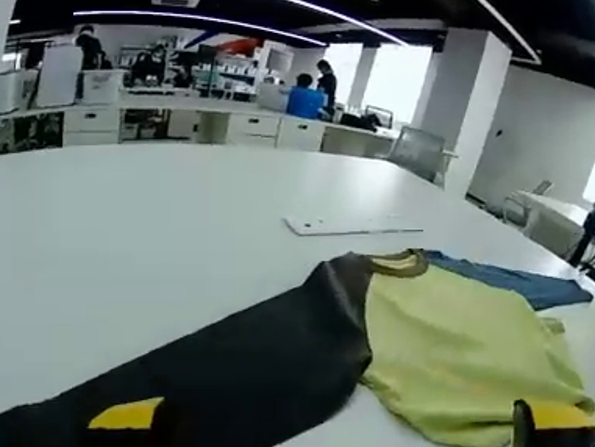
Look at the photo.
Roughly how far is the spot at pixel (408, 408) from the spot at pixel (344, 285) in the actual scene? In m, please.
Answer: around 0.17 meters
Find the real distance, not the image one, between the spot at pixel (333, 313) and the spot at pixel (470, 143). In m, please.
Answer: around 4.63 meters
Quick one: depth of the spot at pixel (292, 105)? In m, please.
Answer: around 2.65 meters
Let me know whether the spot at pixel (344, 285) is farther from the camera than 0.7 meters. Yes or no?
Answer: no
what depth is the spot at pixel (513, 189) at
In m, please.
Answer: around 4.31 meters
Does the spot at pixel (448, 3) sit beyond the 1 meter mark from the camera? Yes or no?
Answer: yes
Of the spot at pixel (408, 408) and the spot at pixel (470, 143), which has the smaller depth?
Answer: the spot at pixel (408, 408)
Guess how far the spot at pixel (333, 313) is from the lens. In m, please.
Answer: around 0.32 meters
